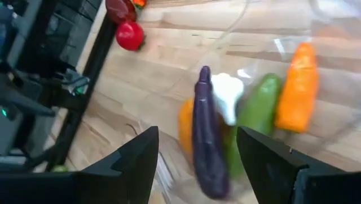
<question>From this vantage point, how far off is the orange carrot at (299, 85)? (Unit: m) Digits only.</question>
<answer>0.222</answer>
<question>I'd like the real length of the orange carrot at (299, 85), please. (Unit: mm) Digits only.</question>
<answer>118</answer>
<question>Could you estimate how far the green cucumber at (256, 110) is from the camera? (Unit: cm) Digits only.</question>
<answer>23.9</answer>
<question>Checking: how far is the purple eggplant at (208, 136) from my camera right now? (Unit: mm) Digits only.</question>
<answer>227</answer>
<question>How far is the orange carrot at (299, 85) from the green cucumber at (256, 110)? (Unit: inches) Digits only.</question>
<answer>2.3</answer>
